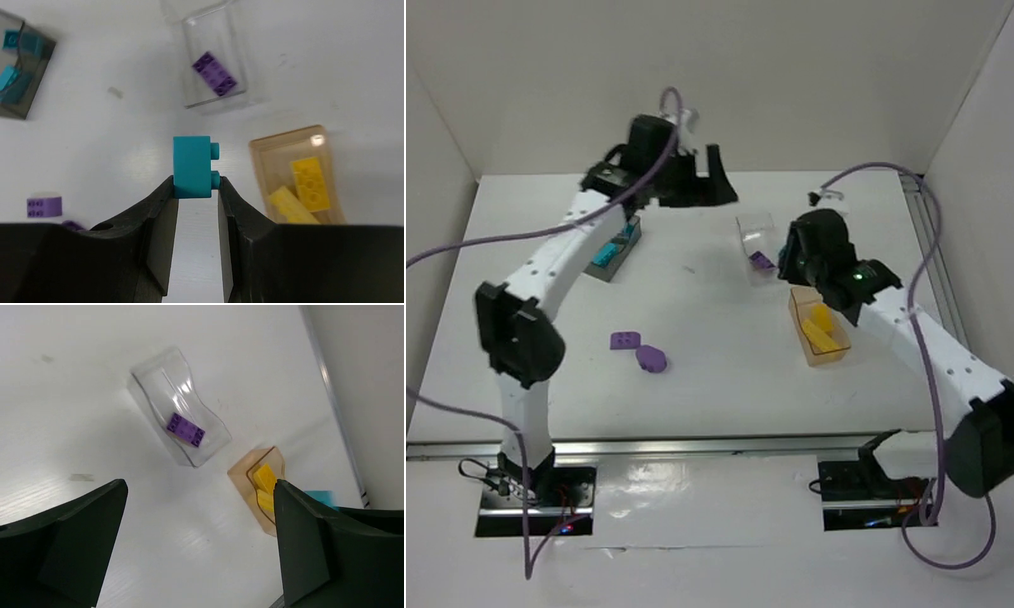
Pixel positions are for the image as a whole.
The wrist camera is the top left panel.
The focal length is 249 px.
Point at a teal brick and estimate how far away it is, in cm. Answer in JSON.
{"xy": [192, 165], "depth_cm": 13.1}
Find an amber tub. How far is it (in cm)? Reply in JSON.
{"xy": [284, 148], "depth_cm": 32.6}
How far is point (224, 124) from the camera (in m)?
0.348
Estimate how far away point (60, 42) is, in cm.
42.6
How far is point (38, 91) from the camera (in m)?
0.432
